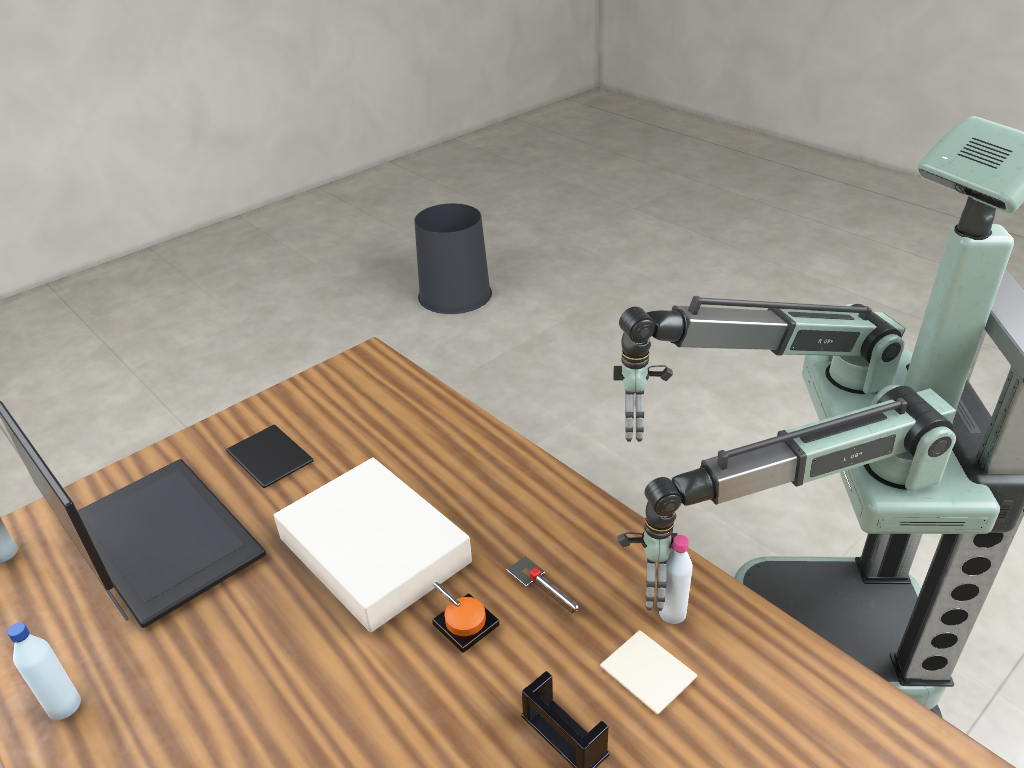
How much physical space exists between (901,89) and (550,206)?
2336 mm

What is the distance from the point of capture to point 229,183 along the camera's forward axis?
17.503ft

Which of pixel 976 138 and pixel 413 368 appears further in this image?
pixel 413 368

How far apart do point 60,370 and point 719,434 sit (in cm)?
313.9

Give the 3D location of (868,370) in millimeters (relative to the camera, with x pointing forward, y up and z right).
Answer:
(2053, 33, 866)

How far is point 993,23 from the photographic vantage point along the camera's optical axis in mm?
4806

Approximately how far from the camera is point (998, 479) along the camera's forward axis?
183.8cm

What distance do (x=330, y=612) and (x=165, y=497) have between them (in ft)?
2.03

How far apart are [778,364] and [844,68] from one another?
2.75 meters

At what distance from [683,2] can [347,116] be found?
2643 mm

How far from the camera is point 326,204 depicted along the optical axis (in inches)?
218.19

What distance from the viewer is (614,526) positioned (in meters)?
2.12

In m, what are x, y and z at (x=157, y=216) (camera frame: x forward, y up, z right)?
(5.111, 1.012, -2.142)

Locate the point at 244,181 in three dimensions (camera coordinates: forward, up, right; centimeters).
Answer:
(539.8, 129.3, -170.8)

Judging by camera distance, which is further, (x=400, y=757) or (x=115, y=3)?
(x=115, y=3)

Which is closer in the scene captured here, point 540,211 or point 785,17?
point 540,211

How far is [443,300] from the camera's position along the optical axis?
171.79 inches

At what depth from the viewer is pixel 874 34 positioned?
17.469ft

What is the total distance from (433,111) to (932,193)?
11.217 feet

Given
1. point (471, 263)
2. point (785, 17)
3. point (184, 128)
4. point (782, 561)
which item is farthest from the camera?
point (785, 17)

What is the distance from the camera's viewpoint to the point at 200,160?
16.878ft

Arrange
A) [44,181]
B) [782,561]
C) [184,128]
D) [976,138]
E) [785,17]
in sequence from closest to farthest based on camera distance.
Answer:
[976,138] < [782,561] < [44,181] < [184,128] < [785,17]

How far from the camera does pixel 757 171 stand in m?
5.68
